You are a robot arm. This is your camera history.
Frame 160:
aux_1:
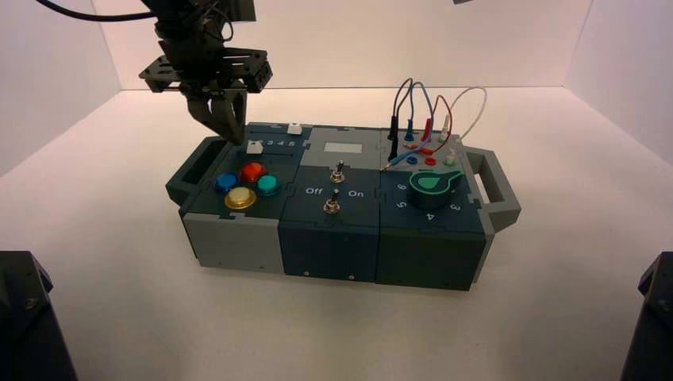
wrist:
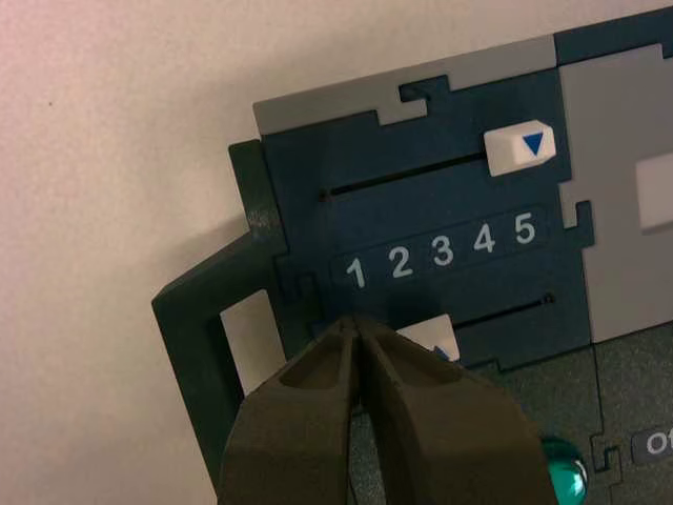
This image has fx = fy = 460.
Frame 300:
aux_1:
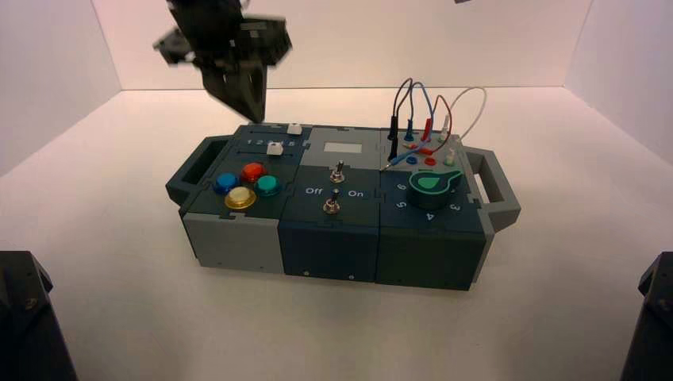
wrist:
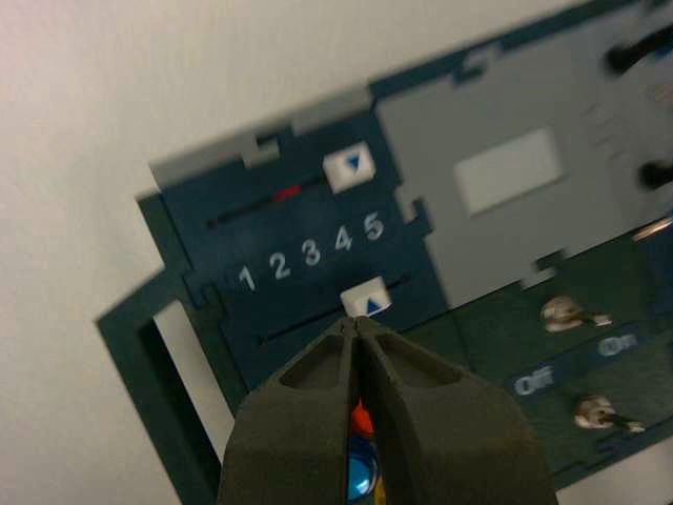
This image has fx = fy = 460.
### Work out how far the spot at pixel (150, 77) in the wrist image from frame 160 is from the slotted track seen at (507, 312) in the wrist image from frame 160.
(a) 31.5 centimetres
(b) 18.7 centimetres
(b)

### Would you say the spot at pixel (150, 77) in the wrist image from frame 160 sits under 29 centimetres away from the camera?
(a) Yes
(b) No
(a)

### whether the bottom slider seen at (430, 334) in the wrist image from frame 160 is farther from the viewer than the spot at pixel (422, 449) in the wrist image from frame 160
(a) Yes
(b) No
(a)

